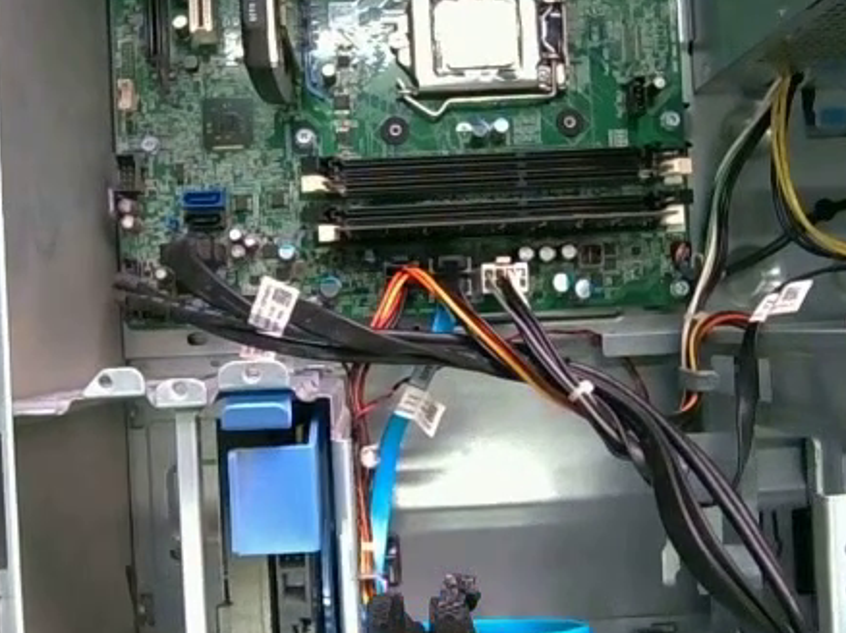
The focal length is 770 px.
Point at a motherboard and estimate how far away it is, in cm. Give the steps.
Pixel: (387, 62)
Opposite edges: (114, 86), (680, 86)
Apparent size = 680 − 114 = 566 px
Actual size ≈ 24.2 cm
Distance from the camera = focal length × actual size / apparent size = 770 × 24.2 / 566 = 32.9 cm
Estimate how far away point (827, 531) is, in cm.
18.1
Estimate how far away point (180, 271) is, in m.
0.275
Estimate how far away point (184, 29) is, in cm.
32.3
